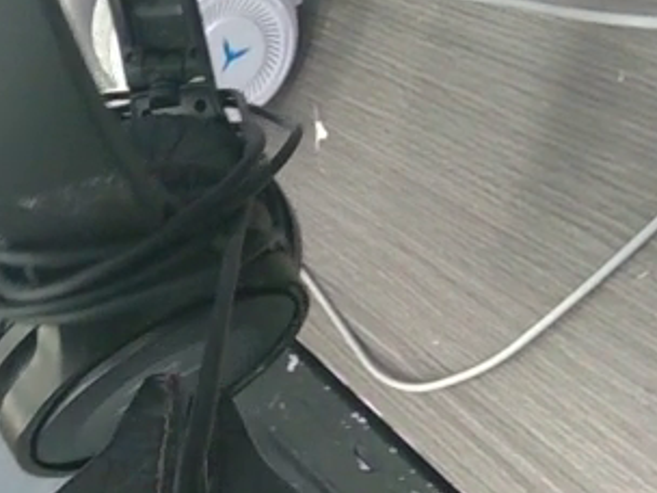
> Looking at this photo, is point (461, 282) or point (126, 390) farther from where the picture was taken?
Point (461, 282) is deeper.
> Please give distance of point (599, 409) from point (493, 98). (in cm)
It's about 13.1 centimetres.
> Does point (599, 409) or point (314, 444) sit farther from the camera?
Point (314, 444) is more distant.
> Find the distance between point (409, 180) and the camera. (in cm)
The depth is 42.8 centimetres.
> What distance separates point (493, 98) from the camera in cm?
Somewhere near 39.5 centimetres.
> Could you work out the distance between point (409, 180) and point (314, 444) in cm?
Around 14.0 centimetres, point to point.
